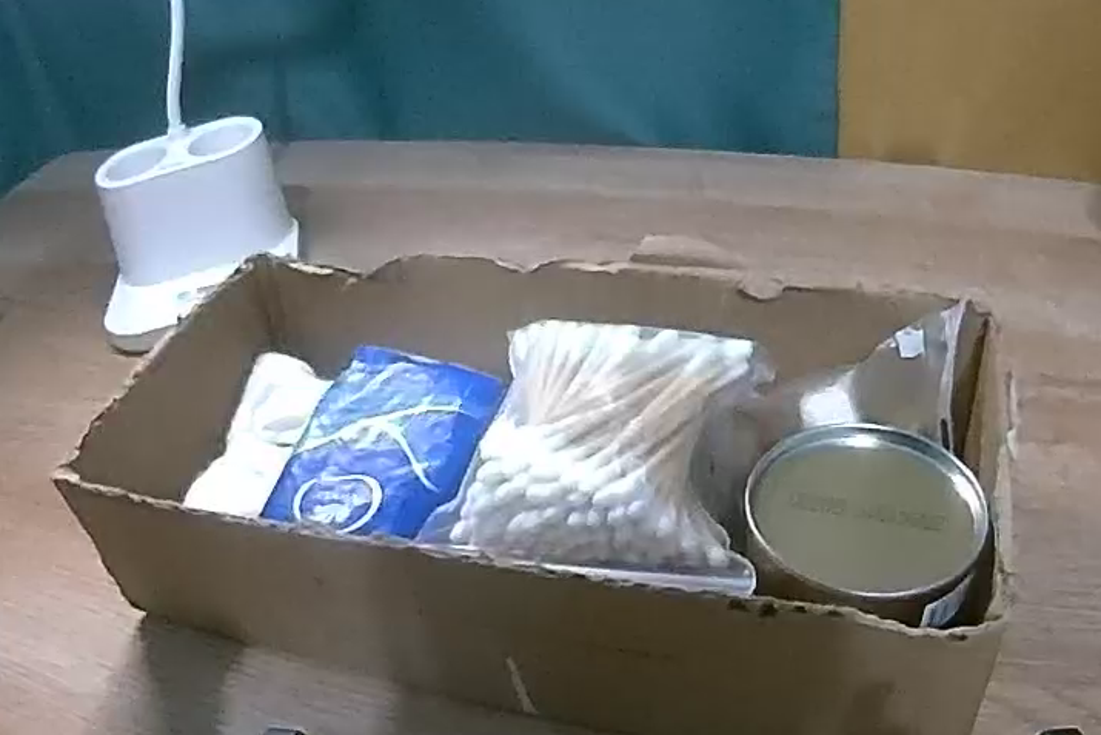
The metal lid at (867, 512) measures 5cm across.
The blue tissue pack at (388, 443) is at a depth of 26cm.
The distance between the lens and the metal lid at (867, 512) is 21cm.
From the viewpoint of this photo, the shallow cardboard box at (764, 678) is 20cm away.
